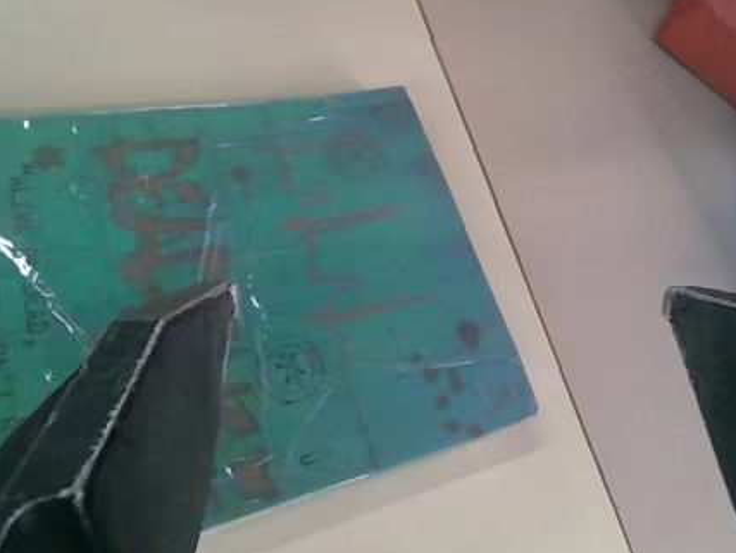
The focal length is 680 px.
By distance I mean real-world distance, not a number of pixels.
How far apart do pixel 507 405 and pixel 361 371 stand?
6.5cm

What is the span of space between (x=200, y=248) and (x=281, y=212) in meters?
0.038

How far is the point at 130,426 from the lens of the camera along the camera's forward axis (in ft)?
0.222

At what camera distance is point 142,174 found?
0.274 m

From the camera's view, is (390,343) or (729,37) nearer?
(390,343)

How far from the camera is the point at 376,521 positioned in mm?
281

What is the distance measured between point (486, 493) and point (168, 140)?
20.4 centimetres

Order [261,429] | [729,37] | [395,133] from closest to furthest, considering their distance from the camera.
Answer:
[261,429] < [395,133] < [729,37]

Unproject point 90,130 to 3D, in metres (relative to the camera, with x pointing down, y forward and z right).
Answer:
(-0.059, 0.274, -0.111)

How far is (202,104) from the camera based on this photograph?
0.324 metres

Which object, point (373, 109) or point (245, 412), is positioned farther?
point (373, 109)

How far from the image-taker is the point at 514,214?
35.9cm

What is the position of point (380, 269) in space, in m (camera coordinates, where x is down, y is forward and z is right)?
(-0.003, 0.294, 0.005)

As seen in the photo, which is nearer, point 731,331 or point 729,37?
point 731,331

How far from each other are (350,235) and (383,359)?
2.20 inches

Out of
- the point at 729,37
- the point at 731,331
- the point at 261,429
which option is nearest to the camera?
the point at 731,331

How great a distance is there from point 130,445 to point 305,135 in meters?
0.255

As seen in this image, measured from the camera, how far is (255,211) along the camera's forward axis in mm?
285

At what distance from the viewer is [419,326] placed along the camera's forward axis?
289mm

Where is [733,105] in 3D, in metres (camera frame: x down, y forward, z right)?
(-0.120, 0.459, 0.258)

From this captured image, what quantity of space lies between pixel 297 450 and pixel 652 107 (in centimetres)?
32.6

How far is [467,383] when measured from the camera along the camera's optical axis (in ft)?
0.938

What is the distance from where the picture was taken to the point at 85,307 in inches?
9.78
